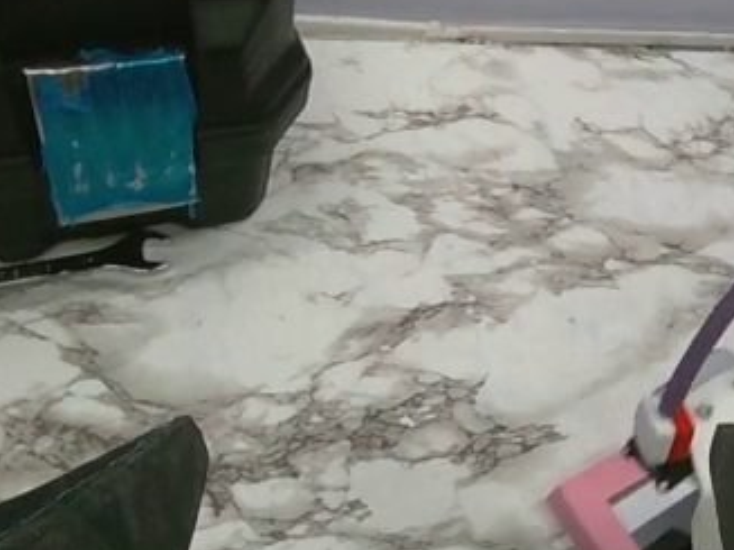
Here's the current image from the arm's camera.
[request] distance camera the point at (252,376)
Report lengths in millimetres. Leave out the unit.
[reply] 483
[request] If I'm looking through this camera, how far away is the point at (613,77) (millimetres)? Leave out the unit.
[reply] 682
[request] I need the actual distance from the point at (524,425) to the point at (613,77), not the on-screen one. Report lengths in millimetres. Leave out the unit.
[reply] 326
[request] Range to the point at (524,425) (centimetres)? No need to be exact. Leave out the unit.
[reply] 49
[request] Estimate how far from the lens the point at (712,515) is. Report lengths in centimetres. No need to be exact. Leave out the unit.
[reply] 30
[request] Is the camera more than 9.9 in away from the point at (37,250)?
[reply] yes
